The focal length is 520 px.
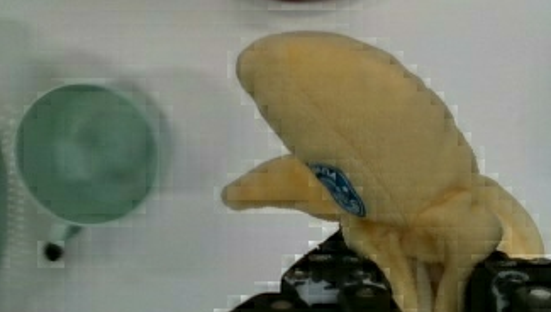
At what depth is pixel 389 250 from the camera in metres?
0.137

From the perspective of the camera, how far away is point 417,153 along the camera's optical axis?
0.433ft

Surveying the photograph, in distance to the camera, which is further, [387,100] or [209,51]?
[209,51]

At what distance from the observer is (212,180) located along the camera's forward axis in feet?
1.740

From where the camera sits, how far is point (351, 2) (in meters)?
0.520

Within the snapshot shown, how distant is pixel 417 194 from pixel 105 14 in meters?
0.481

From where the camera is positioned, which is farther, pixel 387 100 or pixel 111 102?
pixel 111 102

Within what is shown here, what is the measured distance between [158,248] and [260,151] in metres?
0.142

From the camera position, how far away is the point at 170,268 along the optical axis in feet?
1.744

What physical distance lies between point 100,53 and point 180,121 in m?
0.105

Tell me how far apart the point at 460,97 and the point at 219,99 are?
0.785ft

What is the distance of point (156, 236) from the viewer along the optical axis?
536 millimetres

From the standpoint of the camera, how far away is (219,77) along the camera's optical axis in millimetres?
532

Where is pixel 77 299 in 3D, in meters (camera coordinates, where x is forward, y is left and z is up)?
(0.535, 0.198, -0.144)

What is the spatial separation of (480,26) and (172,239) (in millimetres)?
373

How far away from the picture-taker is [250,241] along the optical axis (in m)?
0.526

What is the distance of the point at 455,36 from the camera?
1.666 ft

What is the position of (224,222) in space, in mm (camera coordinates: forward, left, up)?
(529, 51, -68)

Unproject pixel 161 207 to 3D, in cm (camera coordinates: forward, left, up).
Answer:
(53.7, 11.5, -5.3)

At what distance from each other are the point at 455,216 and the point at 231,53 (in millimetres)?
426

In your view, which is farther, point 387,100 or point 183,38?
point 183,38
